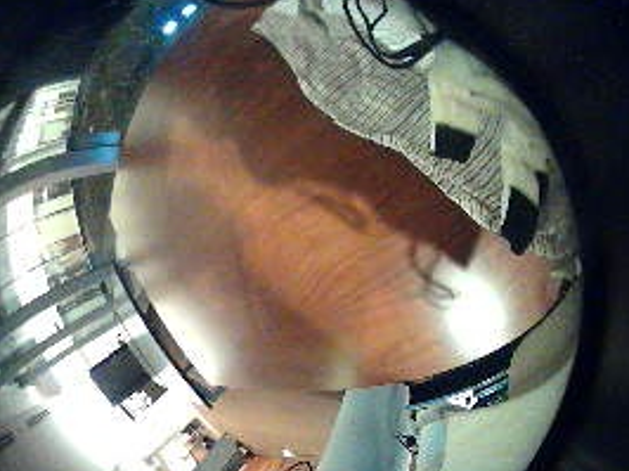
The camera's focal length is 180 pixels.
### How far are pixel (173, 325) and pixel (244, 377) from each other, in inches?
8.7 in

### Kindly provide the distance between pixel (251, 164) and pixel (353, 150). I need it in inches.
3.7 in

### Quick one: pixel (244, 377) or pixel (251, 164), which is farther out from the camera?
pixel (244, 377)

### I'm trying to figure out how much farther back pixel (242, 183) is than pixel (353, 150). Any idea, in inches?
1.3 in

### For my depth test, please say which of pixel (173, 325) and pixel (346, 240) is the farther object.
pixel (173, 325)

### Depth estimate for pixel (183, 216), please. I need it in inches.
8.2 in

